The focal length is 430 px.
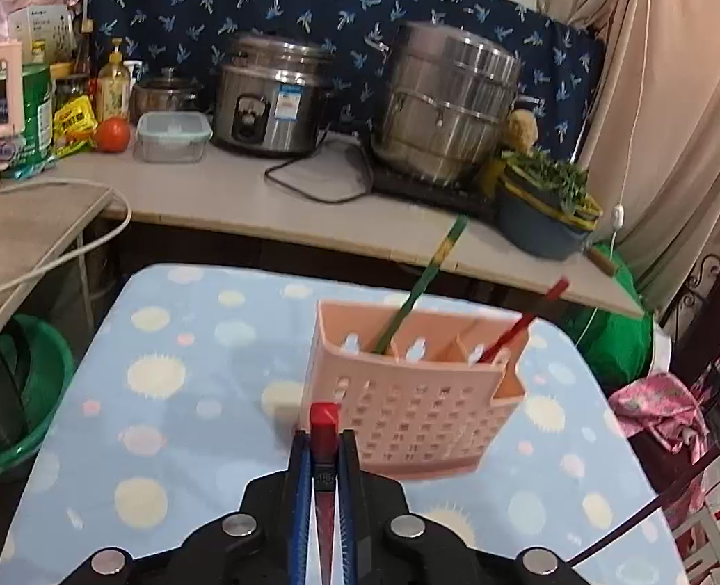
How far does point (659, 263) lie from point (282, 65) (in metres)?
1.299

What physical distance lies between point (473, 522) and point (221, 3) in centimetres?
119.2

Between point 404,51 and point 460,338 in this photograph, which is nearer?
point 460,338

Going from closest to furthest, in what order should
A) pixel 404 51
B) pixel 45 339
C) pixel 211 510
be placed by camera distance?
pixel 211 510 < pixel 45 339 < pixel 404 51

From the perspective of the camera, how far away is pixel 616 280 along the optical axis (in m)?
0.901

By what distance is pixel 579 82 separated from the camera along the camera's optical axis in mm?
999

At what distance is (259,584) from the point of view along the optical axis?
5.9 centimetres

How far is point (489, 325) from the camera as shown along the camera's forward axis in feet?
1.182

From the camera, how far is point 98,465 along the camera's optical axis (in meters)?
0.291

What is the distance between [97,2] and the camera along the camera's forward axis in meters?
0.808

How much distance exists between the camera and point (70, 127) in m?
0.718

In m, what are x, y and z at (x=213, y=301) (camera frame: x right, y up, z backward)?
(-0.183, -0.010, -0.515)

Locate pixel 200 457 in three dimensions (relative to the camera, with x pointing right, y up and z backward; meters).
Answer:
(-0.138, -0.142, -0.332)

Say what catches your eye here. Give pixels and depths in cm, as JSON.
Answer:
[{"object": "red chopstick", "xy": [325, 429], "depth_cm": 11.5}, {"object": "pink perforated plastic holder", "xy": [414, 415], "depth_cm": 31.6}]

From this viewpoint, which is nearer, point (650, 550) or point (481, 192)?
point (650, 550)

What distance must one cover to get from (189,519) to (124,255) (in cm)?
60.5

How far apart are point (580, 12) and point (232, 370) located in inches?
51.33

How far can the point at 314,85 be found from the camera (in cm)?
82.0
